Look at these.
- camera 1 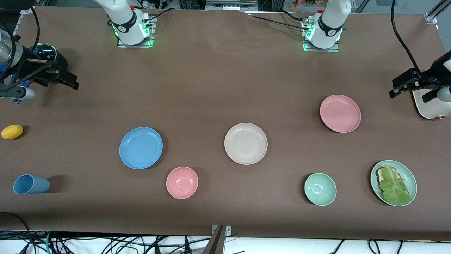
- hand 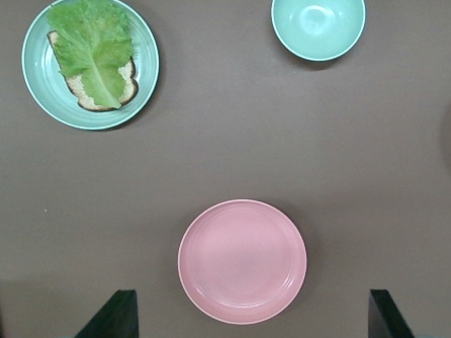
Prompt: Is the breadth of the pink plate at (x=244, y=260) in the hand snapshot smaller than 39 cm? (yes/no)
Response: Yes.

